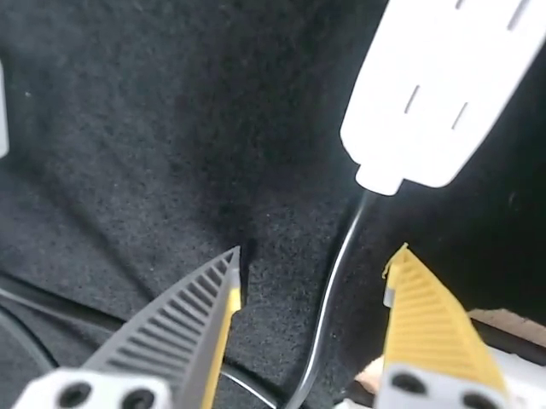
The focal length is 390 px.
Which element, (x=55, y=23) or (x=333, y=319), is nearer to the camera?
(x=55, y=23)

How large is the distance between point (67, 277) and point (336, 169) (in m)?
0.097

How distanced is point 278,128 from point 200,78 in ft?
0.083

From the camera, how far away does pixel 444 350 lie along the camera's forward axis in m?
0.084

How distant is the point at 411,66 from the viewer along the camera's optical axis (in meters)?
0.081

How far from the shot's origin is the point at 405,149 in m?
0.090

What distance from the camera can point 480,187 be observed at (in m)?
0.116

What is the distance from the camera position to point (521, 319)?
137 mm

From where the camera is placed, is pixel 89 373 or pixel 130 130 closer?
pixel 89 373

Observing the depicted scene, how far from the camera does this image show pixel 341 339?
0.468ft

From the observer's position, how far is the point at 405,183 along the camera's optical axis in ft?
0.382

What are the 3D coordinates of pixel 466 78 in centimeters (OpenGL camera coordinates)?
(4.2, 2.5, -8.0)

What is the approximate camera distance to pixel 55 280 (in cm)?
13.4

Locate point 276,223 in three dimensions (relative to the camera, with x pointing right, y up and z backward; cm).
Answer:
(0.4, -0.8, -12.3)

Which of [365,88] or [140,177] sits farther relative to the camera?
[140,177]

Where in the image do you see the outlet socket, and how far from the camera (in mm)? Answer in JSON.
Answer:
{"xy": [444, 93], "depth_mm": 82}

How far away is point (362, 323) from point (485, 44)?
0.321ft

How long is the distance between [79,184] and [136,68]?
40 millimetres
